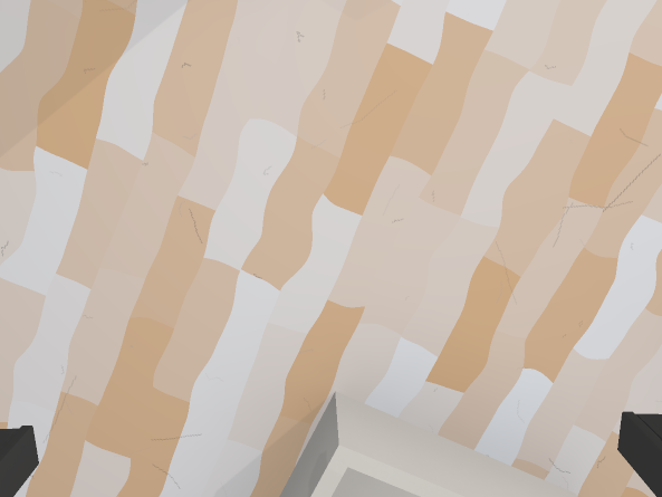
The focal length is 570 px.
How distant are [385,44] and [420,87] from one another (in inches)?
0.58

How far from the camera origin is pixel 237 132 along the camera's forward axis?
0.156m

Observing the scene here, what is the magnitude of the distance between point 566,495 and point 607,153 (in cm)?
10.9

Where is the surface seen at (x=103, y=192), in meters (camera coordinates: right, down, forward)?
(-0.064, -0.016, 0.159)

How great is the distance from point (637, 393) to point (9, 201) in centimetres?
19.6

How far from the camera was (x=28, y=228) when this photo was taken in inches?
6.35

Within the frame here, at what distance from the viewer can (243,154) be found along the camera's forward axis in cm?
15.8

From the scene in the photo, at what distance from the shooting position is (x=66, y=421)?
0.177 m

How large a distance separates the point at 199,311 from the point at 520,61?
11.5cm

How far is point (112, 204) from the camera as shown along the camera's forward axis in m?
0.160

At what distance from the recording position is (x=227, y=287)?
6.59 inches

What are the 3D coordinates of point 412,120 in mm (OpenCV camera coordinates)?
(22, -35, 157)

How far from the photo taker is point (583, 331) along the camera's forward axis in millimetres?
174

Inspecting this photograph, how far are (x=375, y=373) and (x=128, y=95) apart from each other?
4.21 inches

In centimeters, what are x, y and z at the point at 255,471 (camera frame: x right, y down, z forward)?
(-2.4, 7.1, 18.3)

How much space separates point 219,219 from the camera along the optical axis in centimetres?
16.2

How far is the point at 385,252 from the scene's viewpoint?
6.54 inches

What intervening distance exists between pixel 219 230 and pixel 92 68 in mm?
54
